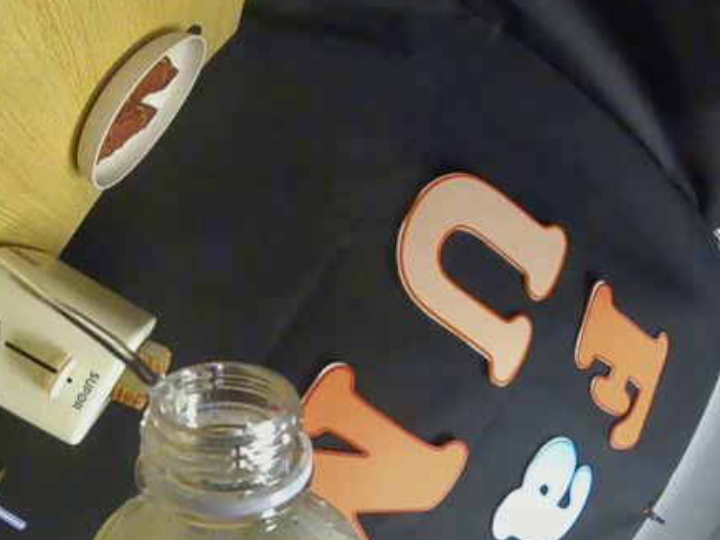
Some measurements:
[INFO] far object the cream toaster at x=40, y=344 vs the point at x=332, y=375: point at x=332, y=375
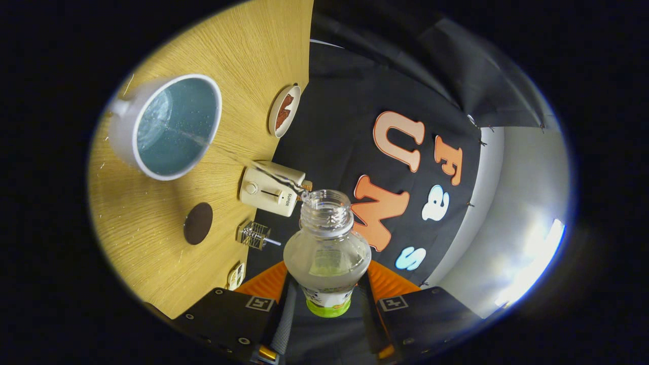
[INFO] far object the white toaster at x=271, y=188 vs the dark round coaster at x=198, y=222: white toaster
